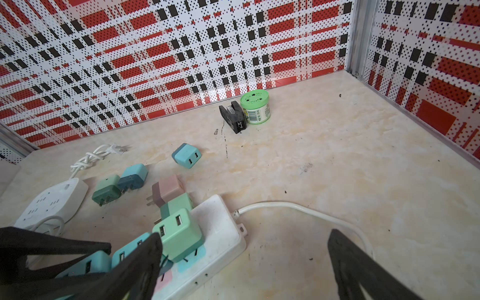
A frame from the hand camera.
1. In a re-render with exponential distance fog, which would show stronger contrast, the pale blue socket block at (187,154) or the white power strip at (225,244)?
the white power strip
2. With only the camera's flash lighting them and equally reflective surfaces, which should I tell someone will look dimmer, the pale blue socket block at (187,154) or the white power strip?
the pale blue socket block
